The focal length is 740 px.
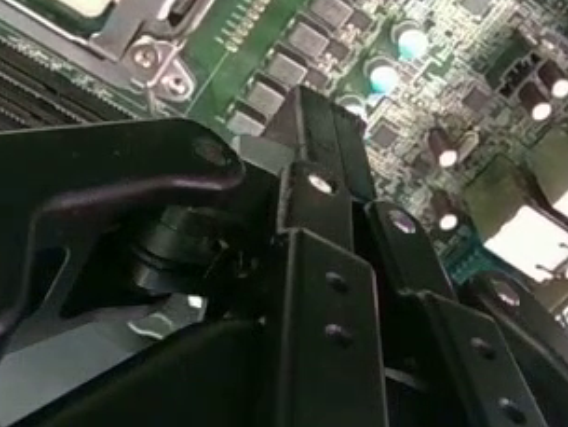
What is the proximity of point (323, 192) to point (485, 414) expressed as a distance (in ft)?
0.157

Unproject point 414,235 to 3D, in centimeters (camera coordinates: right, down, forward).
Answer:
(2.2, 0.4, 12.7)

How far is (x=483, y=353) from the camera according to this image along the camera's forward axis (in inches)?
3.84

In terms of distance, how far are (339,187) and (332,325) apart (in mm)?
44

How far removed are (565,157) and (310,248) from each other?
132 mm

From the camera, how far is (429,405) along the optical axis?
0.305 feet

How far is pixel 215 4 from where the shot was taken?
19.9 cm

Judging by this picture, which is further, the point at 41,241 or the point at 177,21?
the point at 177,21

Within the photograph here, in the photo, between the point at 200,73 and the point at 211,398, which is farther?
the point at 200,73

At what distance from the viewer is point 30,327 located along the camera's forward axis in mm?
95

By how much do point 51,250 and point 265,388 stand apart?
0.112 feet

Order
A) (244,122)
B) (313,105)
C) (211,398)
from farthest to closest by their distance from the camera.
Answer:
(244,122) > (313,105) > (211,398)

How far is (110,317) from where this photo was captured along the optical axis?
4.42 inches

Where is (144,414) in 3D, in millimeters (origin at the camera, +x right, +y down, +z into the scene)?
(-14, 19, 73)

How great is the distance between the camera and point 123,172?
98mm

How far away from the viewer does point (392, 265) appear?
0.375 ft

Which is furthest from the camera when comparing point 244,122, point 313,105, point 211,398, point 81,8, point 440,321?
point 244,122

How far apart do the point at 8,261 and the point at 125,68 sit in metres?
0.137

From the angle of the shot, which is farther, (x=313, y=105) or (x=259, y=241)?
(x=313, y=105)

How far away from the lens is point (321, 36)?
197 mm

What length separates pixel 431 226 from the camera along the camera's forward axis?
23.9 centimetres

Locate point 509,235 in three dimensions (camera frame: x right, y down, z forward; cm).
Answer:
(6.2, 0.6, 20.5)
